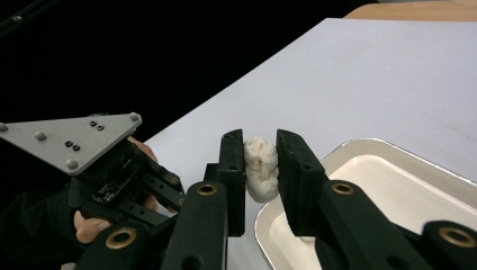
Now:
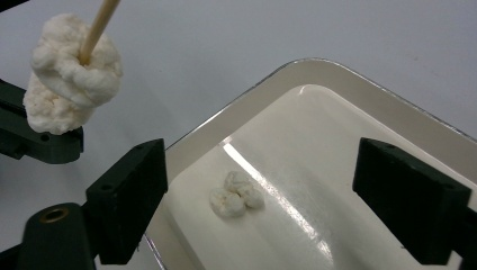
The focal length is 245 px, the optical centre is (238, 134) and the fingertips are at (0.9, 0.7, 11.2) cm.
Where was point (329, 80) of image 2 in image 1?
[374, 151]
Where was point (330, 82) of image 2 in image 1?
[376, 152]
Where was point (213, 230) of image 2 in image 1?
[298, 249]
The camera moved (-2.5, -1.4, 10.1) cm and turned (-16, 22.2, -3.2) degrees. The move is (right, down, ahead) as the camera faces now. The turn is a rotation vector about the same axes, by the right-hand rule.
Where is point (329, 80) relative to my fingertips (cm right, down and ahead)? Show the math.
In image 1: (374, 151)
Lens distortion: small
Without the rotation = (374, 151) rotated by (16, -22.2, 3.2) degrees = (269, 87)
Disparity in x = 269 - 329 = -60 px
Pixels from centre = 269 - 238 = 31 px
Depth = (focal length × move right - pixels from centre × move ahead) / disparity = (245 × (-2.5) - 31 × 10.1) / (-60) = (-612.5 - 313.1) / (-60) = -925.6 / (-60) = 15.4 cm
Right of the camera = (x - centre x) × depth / focal length = (329 - 238) × 15.4 / 245 = 5.7 cm
Down from the camera = (y - centre y) × depth / focal length = (80 - 134) × 15.4 / 245 = -3.4 cm
From the fingertips = (right, down, depth) - fingertips = (5.7, -3.4, 15.4) - (0.9, 0.7, 11.2) = (4.8, -4.1, 4.2) cm
Between the fingers? no
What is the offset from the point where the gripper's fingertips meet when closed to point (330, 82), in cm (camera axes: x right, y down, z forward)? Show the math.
In image 1: (376, 152)
Lens distortion: small
Without the rotation = (376, 152) rotated by (16, -22.2, 3.2) degrees = (270, 88)
Disparity in x = 270 - 330 = -60 px
Pixels from centre = 270 - 238 = 32 px
Depth = (focal length × move right - pixels from centre × move ahead) / disparity = (245 × (-2.5) - 32 × 10.1) / (-60) = (-612.5 - 323.2) / (-60) = -935.7 / (-60) = 15.6 cm
Right of the camera = (x - centre x) × depth / focal length = (330 - 238) × 15.6 / 245 = 5.9 cm
Down from the camera = (y - centre y) × depth / focal length = (82 - 134) × 15.6 / 245 = -3.3 cm
From the fingertips = (right, down, depth) - fingertips = (5.9, -3.3, 15.6) - (0.9, 0.7, 11.2) = (5.0, -4.0, 4.4) cm
Between the fingers? no
